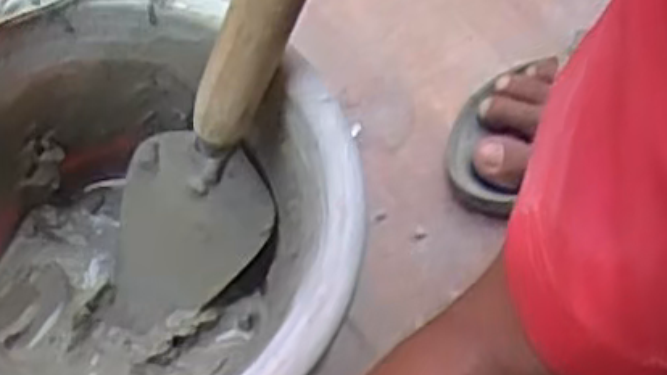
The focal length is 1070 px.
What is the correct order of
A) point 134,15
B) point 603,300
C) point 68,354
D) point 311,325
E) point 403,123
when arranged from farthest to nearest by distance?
point 403,123, point 68,354, point 134,15, point 311,325, point 603,300

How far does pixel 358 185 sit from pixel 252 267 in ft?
0.41

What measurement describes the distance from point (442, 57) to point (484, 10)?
4.1cm

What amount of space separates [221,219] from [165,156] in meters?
0.05

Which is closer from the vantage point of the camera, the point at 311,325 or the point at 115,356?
the point at 311,325

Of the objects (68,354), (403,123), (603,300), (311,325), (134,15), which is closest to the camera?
(603,300)

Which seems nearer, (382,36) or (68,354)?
(68,354)

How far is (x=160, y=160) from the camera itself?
1.963 feet

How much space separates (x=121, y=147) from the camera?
628 mm

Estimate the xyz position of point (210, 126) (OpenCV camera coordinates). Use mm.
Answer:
(-61, -30, 529)

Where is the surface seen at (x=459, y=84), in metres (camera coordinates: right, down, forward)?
(0.078, -0.064, 0.692)

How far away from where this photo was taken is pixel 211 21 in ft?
1.80

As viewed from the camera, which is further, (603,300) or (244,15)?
(244,15)

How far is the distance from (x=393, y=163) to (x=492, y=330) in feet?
1.12

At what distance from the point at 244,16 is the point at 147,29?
7.7cm

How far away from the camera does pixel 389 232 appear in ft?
2.16

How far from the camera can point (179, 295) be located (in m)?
0.61

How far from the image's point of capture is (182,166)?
1.962ft

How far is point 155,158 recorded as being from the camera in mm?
597

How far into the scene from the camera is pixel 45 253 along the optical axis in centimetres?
63.3

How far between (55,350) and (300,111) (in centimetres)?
21.4

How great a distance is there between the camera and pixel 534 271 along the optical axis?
0.32 meters

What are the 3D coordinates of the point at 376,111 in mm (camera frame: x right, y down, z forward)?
(26, -47, 686)
